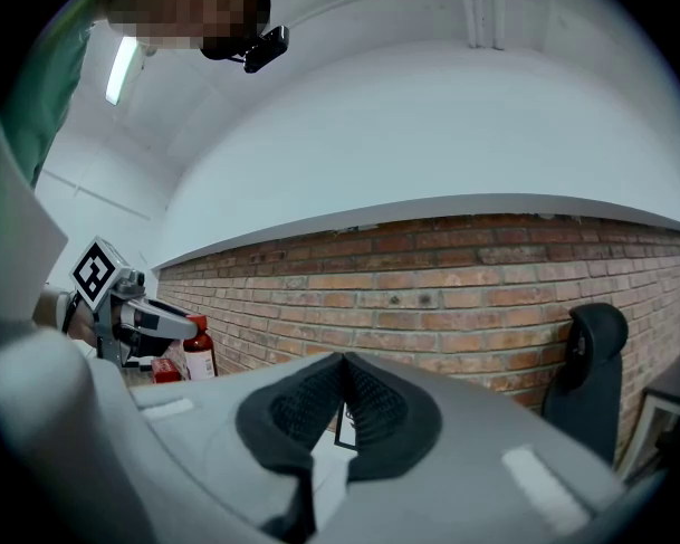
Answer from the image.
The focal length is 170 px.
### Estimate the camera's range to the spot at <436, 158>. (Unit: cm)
35.3 cm

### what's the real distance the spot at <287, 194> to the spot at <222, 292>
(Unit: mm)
669 mm

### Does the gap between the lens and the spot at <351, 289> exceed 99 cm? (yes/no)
no

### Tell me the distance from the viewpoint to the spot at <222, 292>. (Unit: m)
0.832 m

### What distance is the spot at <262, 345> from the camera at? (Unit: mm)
631 mm

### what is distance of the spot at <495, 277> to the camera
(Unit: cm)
36.2 cm

